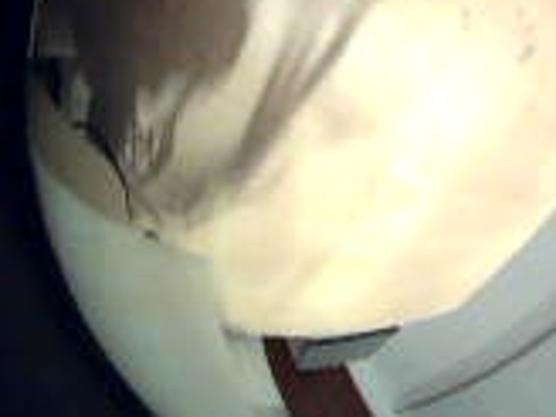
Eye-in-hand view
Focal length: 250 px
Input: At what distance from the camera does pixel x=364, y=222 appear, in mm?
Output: approximately 168mm
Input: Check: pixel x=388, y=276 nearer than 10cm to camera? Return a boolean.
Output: false
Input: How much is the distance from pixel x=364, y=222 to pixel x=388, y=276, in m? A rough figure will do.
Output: approximately 0.09m
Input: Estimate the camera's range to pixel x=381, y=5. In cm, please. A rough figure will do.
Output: approximately 7cm
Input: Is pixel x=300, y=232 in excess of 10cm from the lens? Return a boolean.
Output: true
